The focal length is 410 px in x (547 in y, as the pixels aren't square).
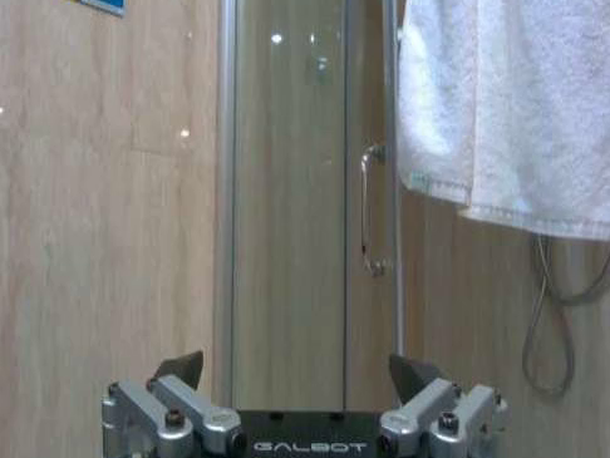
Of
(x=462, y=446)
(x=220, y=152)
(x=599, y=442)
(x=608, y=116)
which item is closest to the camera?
(x=462, y=446)

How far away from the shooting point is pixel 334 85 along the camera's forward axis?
28.63 inches

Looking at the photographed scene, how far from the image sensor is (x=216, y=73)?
3.174 feet

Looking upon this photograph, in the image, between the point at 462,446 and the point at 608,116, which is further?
the point at 608,116

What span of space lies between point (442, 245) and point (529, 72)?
0.98 meters

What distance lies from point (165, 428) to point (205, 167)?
0.85 metres

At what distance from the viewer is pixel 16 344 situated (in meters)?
0.69

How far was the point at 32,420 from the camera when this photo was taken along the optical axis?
2.307 ft

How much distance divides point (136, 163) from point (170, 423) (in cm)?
79.2

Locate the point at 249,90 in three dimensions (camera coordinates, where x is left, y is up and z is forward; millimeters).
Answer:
(136, 250, 977)

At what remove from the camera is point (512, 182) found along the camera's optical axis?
0.56m

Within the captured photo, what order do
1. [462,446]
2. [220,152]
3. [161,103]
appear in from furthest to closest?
[220,152]
[161,103]
[462,446]

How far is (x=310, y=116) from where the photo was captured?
78.5 centimetres

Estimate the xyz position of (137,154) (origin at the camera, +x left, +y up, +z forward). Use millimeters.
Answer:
(356, 118, 842)

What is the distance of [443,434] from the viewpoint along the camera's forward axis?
0.13 m

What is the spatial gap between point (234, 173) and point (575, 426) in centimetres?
103.9

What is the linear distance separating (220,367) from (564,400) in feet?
3.10

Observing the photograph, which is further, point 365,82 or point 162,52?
point 162,52

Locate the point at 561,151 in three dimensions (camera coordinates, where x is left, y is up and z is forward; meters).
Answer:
(-0.302, 0.069, 0.503)

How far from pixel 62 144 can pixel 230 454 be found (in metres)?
0.79

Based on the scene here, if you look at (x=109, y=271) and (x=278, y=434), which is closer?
(x=278, y=434)

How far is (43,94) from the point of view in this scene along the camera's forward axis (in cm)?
73.0

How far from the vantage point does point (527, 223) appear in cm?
53.7
